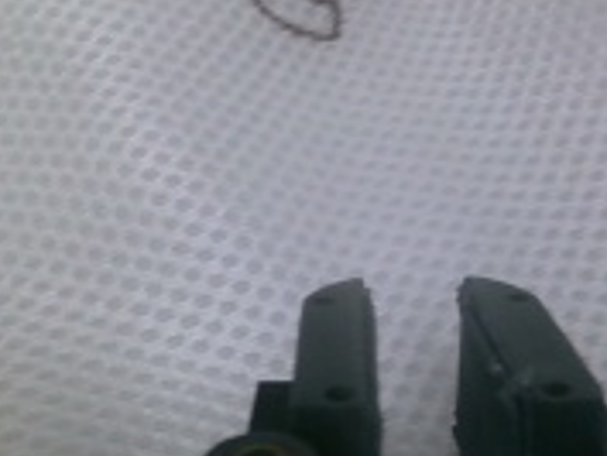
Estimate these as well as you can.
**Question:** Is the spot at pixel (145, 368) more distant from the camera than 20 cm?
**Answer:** no

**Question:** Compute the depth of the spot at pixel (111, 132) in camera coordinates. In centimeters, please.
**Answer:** Roughly 15.8 cm from the viewpoint.

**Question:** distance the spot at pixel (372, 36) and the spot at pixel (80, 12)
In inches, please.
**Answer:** ~2.6 in

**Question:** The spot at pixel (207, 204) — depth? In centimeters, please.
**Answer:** I'd estimate 14.5 cm.

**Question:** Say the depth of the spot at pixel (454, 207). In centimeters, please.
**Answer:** It's 14.1 cm away.

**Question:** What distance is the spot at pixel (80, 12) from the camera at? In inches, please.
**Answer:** Looks like 6.9 in.

